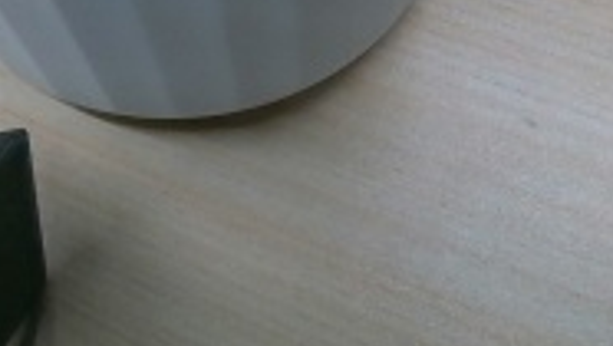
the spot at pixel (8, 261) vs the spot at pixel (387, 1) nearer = spot at pixel (8, 261)
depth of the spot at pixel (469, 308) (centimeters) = 9.9
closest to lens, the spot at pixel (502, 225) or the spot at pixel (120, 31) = spot at pixel (120, 31)
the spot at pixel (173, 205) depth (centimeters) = 10.6
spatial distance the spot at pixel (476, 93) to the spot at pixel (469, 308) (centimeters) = 3.4
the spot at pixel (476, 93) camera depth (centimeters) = 11.2
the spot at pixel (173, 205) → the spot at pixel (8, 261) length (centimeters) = 3.0
